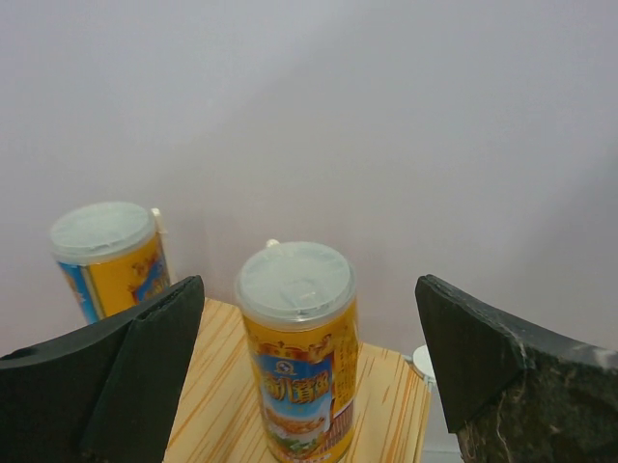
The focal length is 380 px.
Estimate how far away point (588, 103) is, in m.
0.319
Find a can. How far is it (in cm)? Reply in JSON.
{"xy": [106, 243], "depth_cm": 24.1}
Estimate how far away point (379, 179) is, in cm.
36.2
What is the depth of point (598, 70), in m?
0.307
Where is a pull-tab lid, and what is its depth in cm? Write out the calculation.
Pixel: (294, 285)
Edge pixels: (237, 285), (354, 285)
Size in the image = 354 - 237 = 117 px
Real size ≈ 6.4 cm
Distance = focal length · real size / size in the image = 380 · 6.4 / 117 = 20.8 cm
